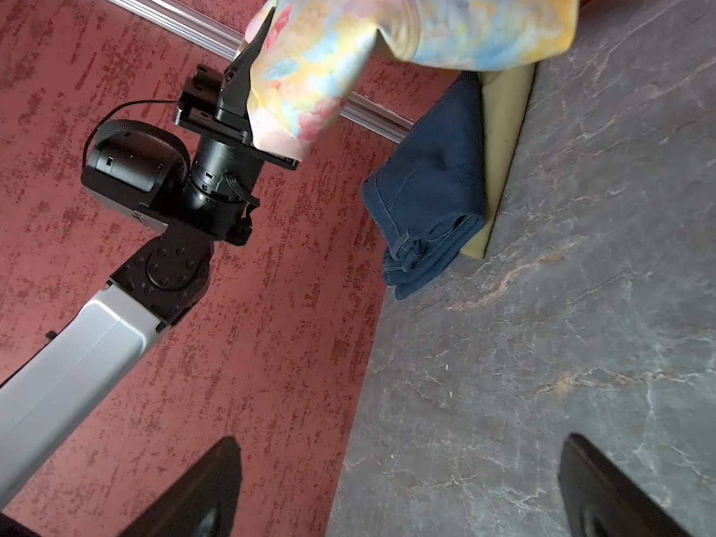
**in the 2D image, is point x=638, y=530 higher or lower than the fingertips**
In the 2D image, point x=638, y=530 appears lower than the fingertips.

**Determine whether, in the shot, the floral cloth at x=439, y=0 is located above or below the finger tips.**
The floral cloth at x=439, y=0 appears above the finger tips in the shot.

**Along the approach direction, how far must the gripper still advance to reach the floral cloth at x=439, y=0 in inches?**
Looking down the gripper's axis, the fingertips are behind the floral cloth by 7.3 in.

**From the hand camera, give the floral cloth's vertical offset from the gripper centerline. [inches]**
To bring the jaws onto the floral cloth vertically in the wrist view, the gripper should travel 4.5 in up.

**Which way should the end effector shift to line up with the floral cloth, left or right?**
To bring the tool in line with the floral cloth, nudge it right.

